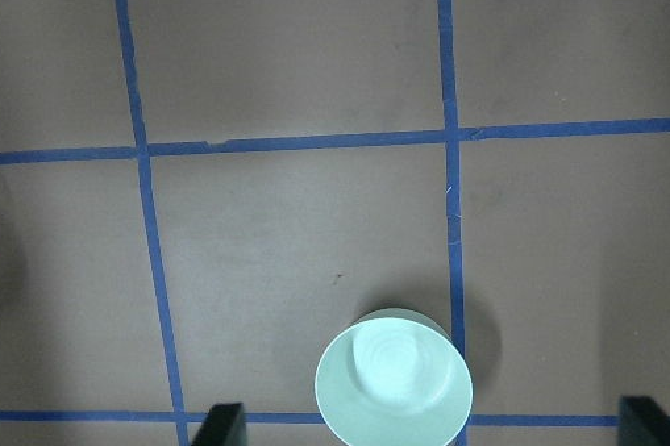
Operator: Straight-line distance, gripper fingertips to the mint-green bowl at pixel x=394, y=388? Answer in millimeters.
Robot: 356mm
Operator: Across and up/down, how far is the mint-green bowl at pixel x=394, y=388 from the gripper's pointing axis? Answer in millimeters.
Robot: 6mm left and 136mm down
